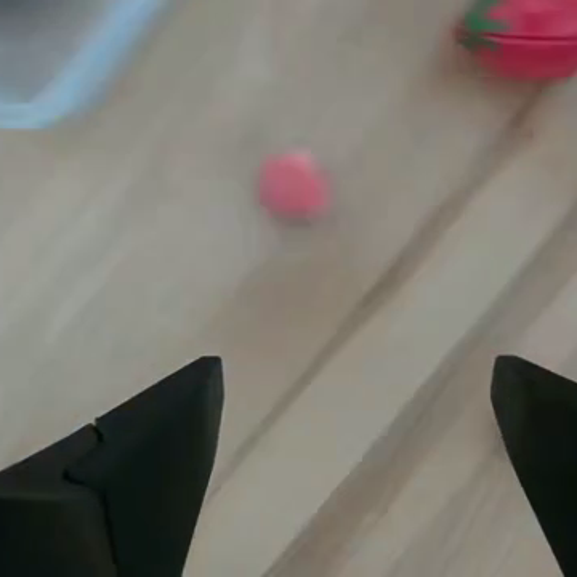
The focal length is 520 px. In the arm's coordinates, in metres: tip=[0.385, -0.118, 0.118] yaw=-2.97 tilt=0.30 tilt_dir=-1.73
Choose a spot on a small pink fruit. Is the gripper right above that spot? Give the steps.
Small pink fruit: at (292, 185)
Going straight down, the gripper lands at: (311, 317)
Offset right in the picture ≈ -0.010 m
Offset up in the picture ≈ 0.054 m
Picture right, in the arm's axes = (cos(yaw), sin(yaw)) = (cos(-2.97), sin(-2.97)) = (-0.985, -0.171)
Picture up, in the arm's axes = (-sin(yaw), cos(yaw)) = (0.171, -0.985)
Move = offset right * picture right + offset up * picture up = -0.010 * (-0.985, -0.171) + 0.054 * (0.171, -0.985) = (0.019, -0.051) m
New position = tip + move = (0.385, -0.118) + (0.019, -0.051) = (0.404, -0.169) m
Length of the move = sqrt(0.019^2 + (-0.051)^2) = 0.054 m
Lined up (within 0.02 m)? 0.054 >= 0.02, so no
